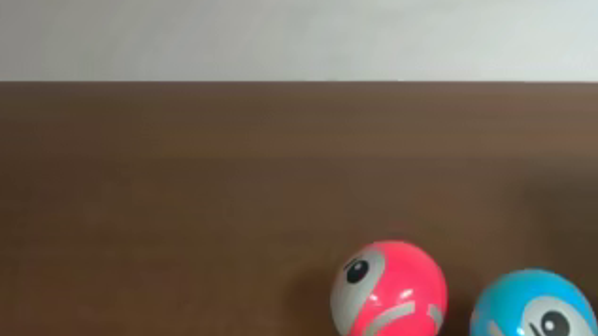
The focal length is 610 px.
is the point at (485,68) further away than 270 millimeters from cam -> yes
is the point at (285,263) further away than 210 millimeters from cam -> yes
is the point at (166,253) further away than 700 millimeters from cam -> no
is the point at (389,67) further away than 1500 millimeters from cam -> no
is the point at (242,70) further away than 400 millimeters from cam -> yes
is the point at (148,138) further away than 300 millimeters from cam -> yes
